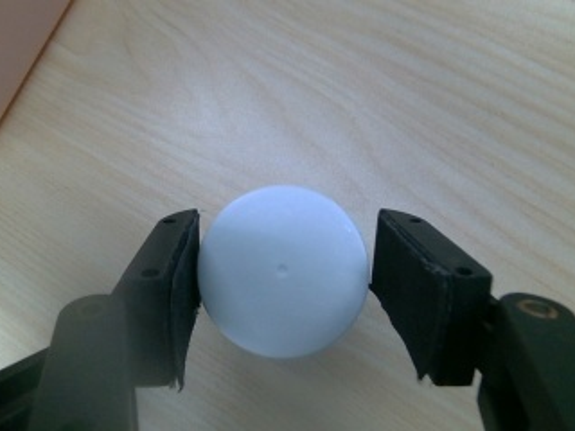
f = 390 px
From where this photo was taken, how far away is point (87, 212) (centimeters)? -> About 14.5 centimeters
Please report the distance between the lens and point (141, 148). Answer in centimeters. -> About 14.8 centimeters
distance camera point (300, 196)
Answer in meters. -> About 0.088 meters
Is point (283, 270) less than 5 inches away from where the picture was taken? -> Yes
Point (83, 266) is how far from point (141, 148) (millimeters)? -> About 51 millimeters
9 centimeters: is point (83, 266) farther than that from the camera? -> Yes
